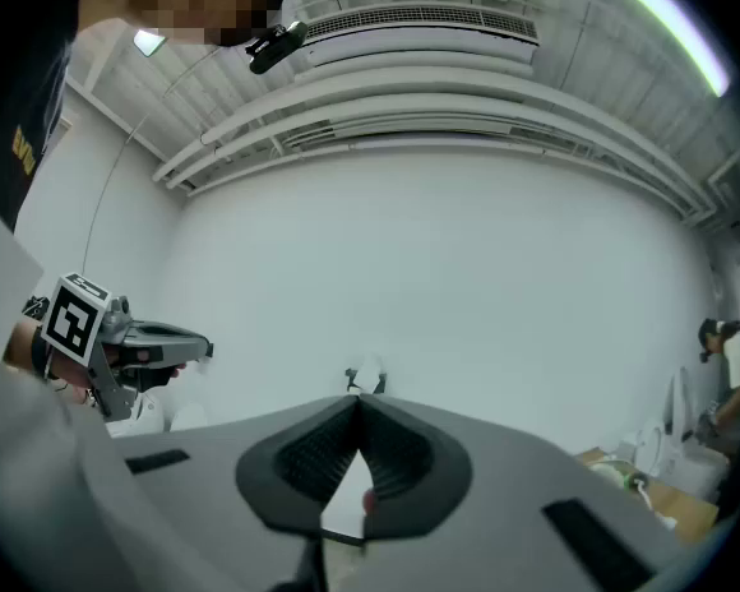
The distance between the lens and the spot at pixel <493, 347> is 75.2 cm.
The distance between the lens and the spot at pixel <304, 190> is 114.3 cm.
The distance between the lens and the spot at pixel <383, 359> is 82.6 cm.
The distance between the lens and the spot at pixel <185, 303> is 114.1 cm.
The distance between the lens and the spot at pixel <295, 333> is 92.4 cm.
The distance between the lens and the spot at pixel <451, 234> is 90.5 cm.
